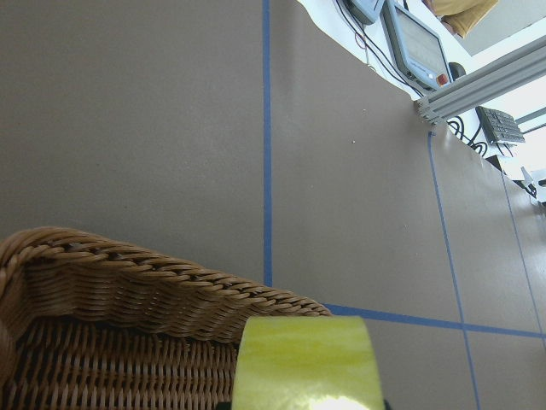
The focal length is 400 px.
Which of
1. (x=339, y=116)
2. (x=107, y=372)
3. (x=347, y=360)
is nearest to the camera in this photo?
(x=347, y=360)

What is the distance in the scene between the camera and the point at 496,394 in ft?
2.026

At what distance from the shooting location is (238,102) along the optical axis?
0.409 m

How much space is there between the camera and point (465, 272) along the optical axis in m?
0.669

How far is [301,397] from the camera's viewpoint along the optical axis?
0.125 metres

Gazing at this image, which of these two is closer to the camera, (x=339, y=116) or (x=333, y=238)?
(x=333, y=238)

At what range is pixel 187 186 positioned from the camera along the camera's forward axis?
0.335m

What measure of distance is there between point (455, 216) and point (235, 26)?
1.654 ft

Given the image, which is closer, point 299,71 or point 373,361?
point 373,361

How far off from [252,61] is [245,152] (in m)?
0.121

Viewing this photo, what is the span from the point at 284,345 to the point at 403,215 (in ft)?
1.542

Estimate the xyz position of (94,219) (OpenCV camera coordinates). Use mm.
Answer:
(-124, 9, 274)

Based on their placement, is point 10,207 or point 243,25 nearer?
point 10,207

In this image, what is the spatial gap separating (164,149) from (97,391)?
185 mm

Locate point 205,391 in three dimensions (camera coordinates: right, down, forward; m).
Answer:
(-0.048, 0.130, 0.279)

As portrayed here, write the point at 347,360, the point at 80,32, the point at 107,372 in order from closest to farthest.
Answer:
the point at 347,360 → the point at 107,372 → the point at 80,32

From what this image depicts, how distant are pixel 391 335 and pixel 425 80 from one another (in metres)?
0.792

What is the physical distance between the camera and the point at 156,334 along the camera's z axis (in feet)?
0.872

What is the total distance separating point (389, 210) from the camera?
55.7 centimetres

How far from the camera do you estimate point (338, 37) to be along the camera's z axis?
0.835m

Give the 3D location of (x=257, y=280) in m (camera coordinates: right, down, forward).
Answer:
(-0.014, 0.067, 0.357)

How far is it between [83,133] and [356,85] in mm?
427

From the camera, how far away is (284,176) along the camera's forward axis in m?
0.424
